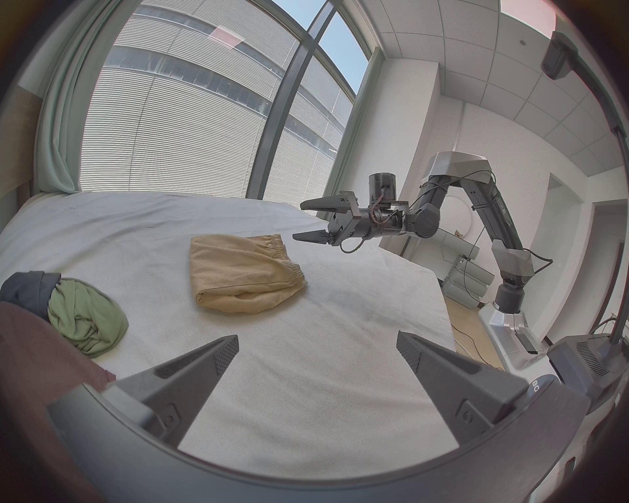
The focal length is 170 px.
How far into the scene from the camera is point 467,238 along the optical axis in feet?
6.494

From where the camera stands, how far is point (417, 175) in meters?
2.135

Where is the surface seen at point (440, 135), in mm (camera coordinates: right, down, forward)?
(1921, -1782, 1884)

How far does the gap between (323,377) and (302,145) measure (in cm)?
185.2

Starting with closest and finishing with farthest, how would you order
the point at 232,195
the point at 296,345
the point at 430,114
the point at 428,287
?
the point at 296,345 → the point at 428,287 → the point at 232,195 → the point at 430,114

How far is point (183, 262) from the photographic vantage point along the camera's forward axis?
0.315m

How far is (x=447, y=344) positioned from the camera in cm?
34.3

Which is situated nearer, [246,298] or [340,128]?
[246,298]

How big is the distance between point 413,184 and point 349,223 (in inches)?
99.76

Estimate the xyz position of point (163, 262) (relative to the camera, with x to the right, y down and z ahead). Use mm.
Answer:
(-321, 22, 287)

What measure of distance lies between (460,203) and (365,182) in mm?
1519

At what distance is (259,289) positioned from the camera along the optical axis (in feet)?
0.963

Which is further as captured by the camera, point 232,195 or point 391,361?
point 232,195

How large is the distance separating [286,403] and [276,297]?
17.9 centimetres

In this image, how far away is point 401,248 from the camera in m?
2.414

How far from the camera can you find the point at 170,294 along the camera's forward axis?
23.0 cm

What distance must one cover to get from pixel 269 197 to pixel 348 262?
121.5 centimetres

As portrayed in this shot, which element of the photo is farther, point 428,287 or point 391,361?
point 428,287

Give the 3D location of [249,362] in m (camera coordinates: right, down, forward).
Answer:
(-0.086, 0.147, 0.193)

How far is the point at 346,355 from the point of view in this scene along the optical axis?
0.255 metres

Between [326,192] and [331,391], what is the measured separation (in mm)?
2056

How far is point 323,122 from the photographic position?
5.313 feet

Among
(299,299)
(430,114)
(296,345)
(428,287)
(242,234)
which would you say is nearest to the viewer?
(296,345)
